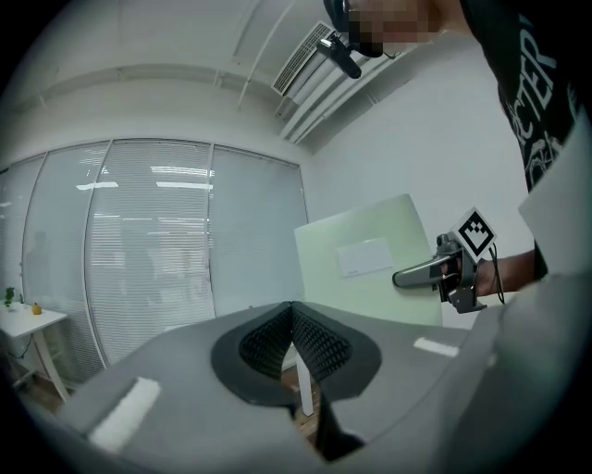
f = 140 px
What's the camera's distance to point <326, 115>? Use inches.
I'd estimate 55.2 in.
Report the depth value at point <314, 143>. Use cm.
The depth is 198.3 cm.
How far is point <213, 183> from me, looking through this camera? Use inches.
Point <213, 183> sits about 44.1 in away.
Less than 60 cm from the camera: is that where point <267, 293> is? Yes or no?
No.
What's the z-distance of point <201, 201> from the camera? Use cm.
103.4 cm or so.
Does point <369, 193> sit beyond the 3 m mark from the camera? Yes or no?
No.
